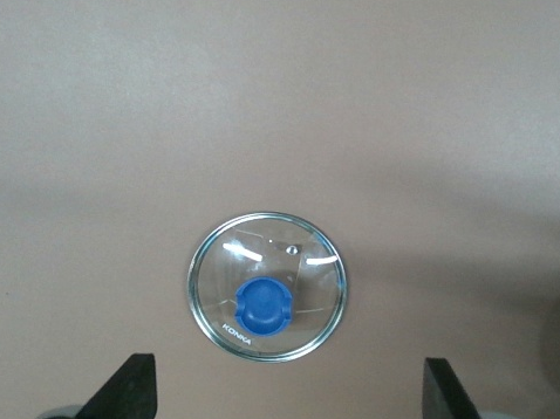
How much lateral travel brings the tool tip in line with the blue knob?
44 mm to the left.
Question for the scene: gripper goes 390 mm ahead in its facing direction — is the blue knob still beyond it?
No
